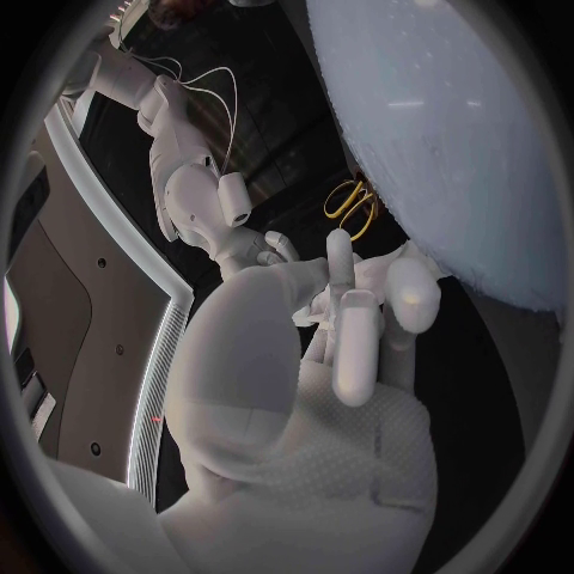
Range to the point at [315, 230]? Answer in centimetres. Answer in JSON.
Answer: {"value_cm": 81.4}
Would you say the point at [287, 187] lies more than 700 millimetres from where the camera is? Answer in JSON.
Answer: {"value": true}
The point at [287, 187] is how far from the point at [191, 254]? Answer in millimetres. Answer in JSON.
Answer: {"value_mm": 937}
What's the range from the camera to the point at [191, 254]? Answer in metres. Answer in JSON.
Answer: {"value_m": 1.276}
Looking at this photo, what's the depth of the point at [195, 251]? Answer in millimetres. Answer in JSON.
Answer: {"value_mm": 1259}
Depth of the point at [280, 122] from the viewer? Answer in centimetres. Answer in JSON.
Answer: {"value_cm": 75.2}
